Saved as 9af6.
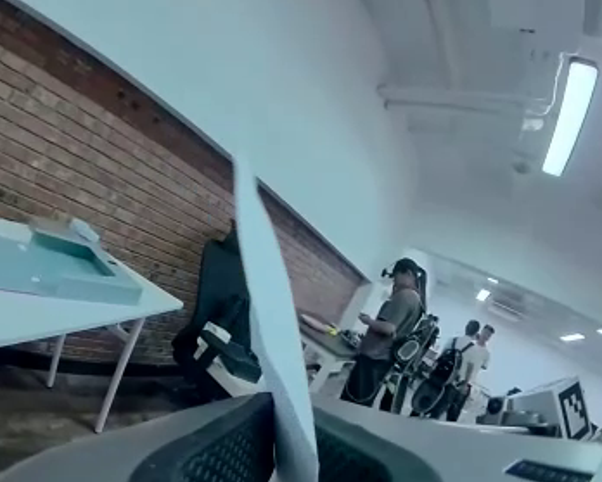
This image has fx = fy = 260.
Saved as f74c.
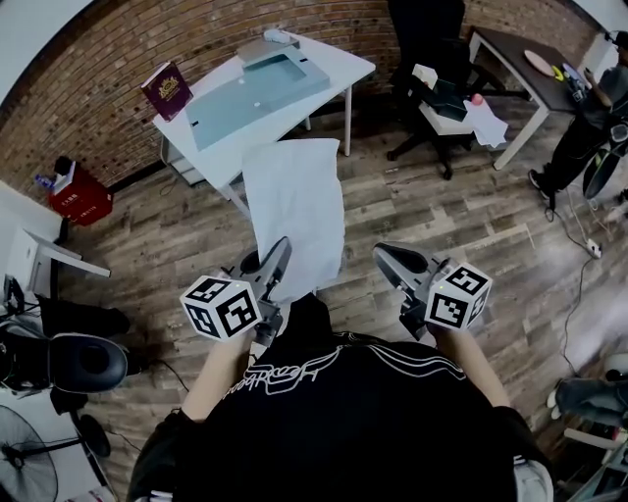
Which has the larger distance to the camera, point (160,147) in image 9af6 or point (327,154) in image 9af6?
Point (327,154) in image 9af6.
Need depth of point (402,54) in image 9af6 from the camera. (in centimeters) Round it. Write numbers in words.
Two hundred three centimetres.
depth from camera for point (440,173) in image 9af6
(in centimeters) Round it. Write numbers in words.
Three hundred twenty-five centimetres.
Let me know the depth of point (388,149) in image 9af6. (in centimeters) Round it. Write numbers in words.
Two hundred fifty-four centimetres.
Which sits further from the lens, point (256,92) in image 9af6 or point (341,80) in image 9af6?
Point (341,80) in image 9af6.
